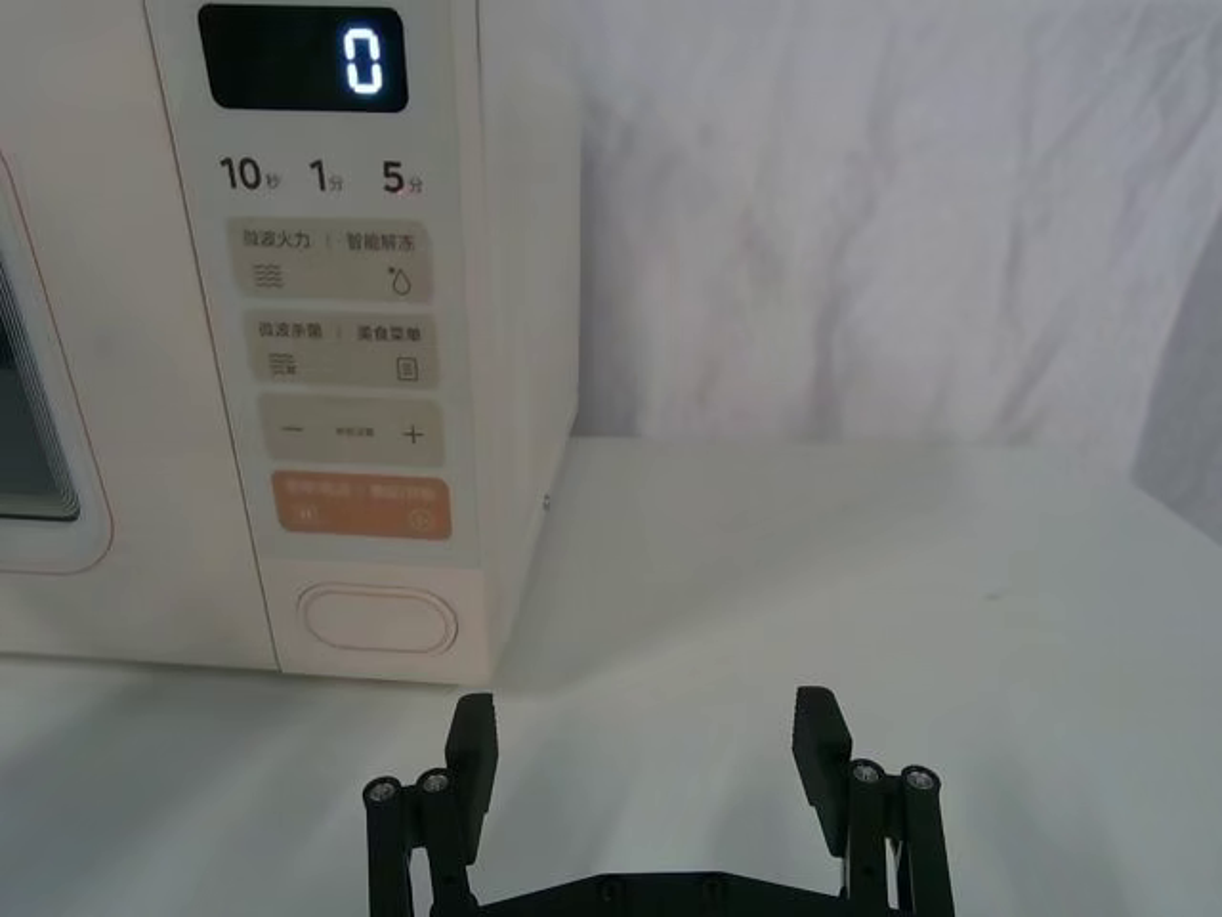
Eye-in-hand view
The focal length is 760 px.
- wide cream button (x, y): column 377, row 619
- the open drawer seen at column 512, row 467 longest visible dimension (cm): no open drawer visible
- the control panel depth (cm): 22.3
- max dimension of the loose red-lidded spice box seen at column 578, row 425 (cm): can't see any loose red-lidded spice box
